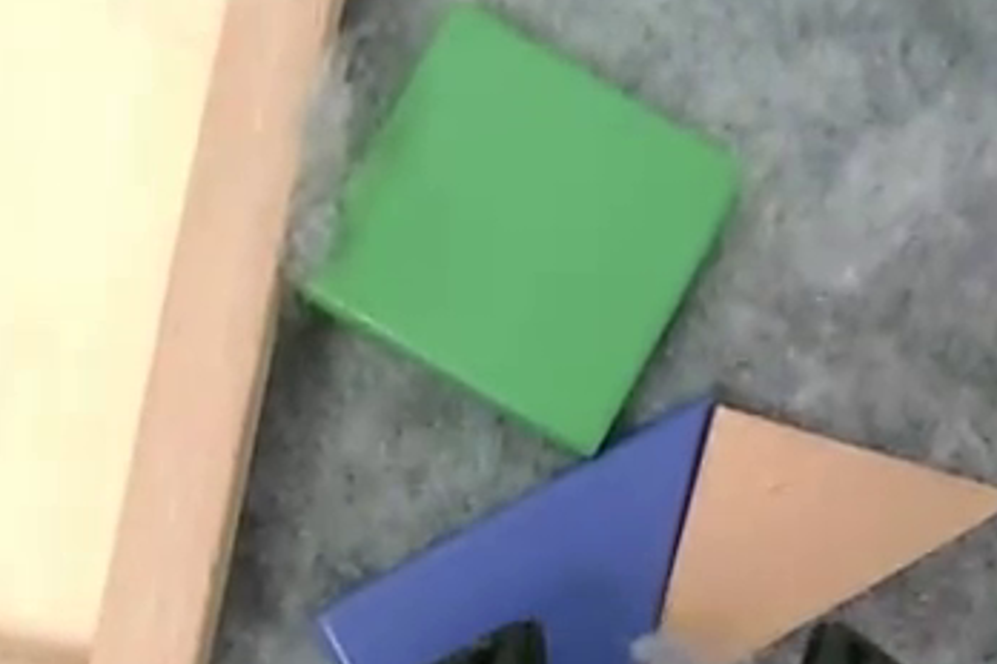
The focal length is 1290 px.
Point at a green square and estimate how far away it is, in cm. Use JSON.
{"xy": [531, 216], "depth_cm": 13.7}
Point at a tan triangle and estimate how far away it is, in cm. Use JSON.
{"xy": [803, 519], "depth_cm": 13.9}
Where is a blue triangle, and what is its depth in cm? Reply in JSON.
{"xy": [574, 559], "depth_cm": 13.5}
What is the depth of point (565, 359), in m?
0.14
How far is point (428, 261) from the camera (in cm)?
13.5
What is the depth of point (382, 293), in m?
0.14
